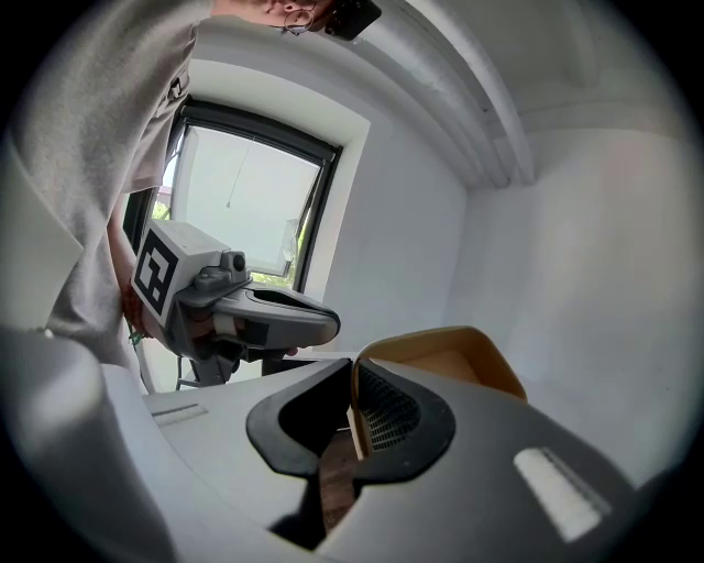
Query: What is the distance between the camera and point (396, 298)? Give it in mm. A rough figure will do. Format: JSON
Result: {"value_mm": 842}
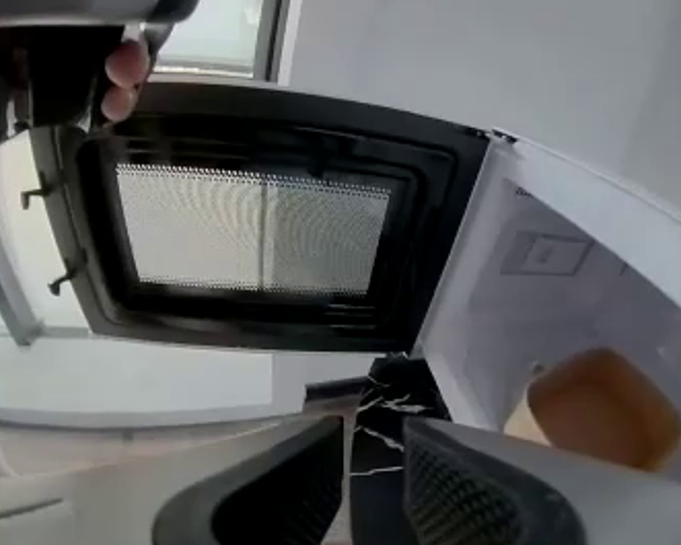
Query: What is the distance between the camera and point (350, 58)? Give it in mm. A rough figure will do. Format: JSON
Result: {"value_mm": 443}
